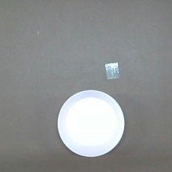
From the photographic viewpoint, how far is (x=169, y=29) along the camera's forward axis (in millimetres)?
571

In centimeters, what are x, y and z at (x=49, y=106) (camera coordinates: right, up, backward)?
(-7.1, -4.1, -57.1)

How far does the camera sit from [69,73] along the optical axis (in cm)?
57.2

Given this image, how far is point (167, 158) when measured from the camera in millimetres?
563

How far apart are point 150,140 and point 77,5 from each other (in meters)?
0.295

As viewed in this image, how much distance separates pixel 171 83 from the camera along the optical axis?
1.862ft

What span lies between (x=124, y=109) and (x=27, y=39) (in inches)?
9.03

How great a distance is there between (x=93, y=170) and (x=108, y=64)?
207 mm

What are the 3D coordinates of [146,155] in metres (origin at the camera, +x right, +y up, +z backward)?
(0.118, -0.136, -0.564)

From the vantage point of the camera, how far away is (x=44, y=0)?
0.576 m

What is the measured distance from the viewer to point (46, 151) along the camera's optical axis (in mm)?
567

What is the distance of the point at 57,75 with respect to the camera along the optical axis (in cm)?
57.2

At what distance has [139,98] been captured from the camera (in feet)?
1.864

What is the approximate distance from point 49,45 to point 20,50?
5.6cm
